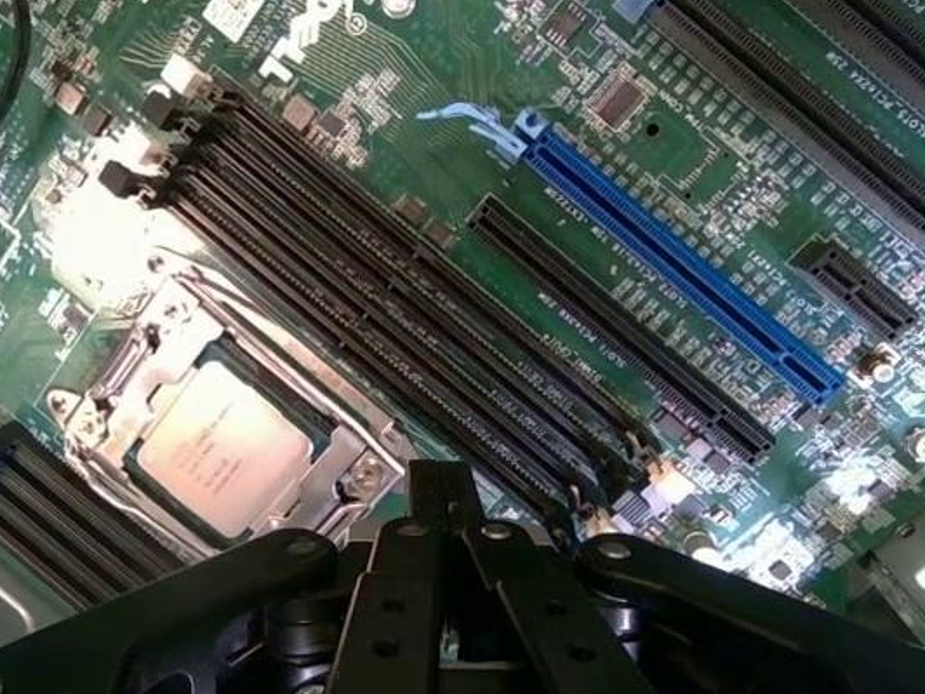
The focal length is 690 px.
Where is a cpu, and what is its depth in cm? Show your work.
Location: (223, 449)
Edges: (169, 411), (276, 496)
Apparent span = sqrt((276 - 169)^2 + (496 - 411)^2) = 137 px
True span: about 3.8 cm
Depth = focal length * true span / apparent span = 690 * 3.8 / 137 = 19.1 cm
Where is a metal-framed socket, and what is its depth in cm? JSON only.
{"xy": [129, 388], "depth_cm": 19.4}
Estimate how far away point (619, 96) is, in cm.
15.8
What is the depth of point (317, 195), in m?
0.17
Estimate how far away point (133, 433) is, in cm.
19.6
